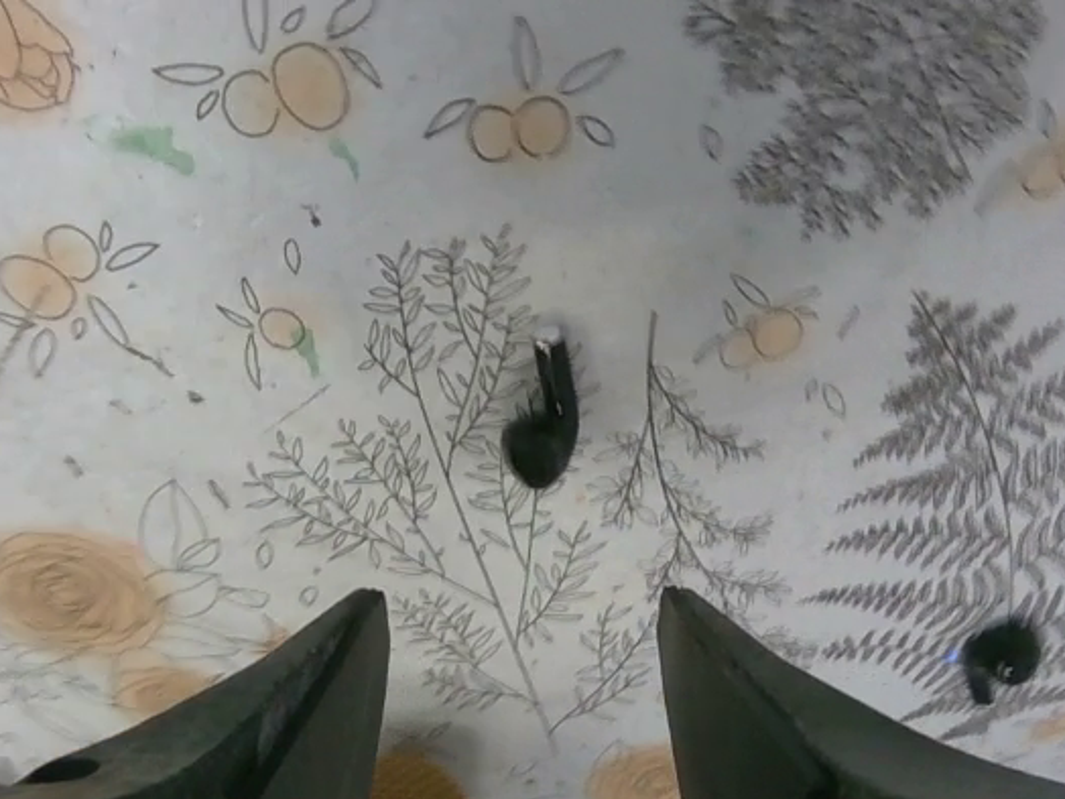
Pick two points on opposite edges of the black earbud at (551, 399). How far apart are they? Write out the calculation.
Actual size ≈ 2.7 cm
Edges: (524, 481), (568, 352)
Apparent size = √((568 − 524)² + (481 − 352)²) = 136 px
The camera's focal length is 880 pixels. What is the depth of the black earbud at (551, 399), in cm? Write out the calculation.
Depth = focal length × actual size / apparent size = 880 × 2.7 / 136 = 17.5 cm
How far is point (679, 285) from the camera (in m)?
0.162
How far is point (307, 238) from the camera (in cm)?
15.1
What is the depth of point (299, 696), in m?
0.095
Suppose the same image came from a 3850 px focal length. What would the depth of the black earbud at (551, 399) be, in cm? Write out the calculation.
Depth = focal length × actual size / apparent size = 3850 × 2.7 / 136 = 76.4 cm
